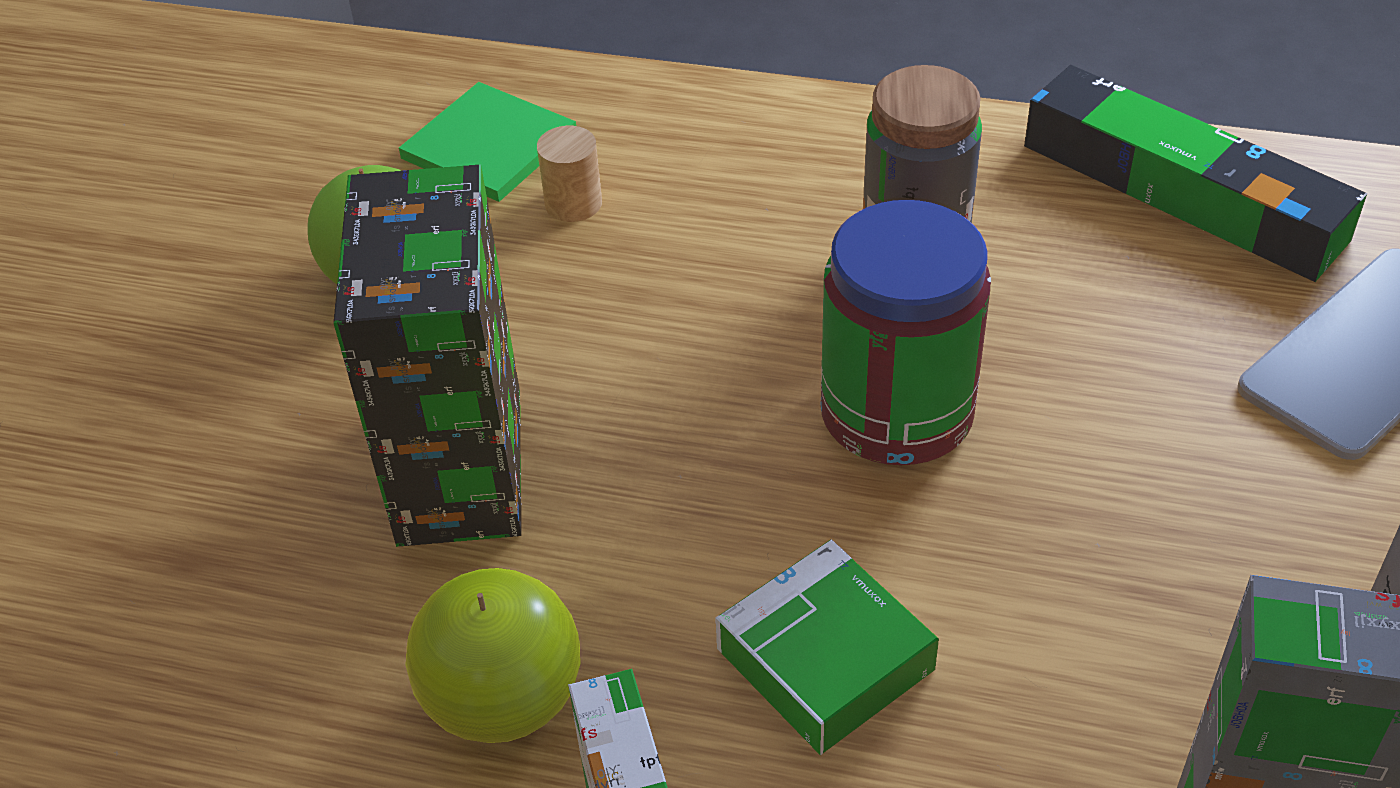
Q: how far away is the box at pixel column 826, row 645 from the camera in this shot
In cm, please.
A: 76.9 cm.
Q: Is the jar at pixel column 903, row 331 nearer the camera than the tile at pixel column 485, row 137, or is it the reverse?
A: The jar.
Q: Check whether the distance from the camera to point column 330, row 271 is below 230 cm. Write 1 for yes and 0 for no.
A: 1
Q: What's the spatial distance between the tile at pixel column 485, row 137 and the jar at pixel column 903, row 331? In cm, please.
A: 37.6 cm.
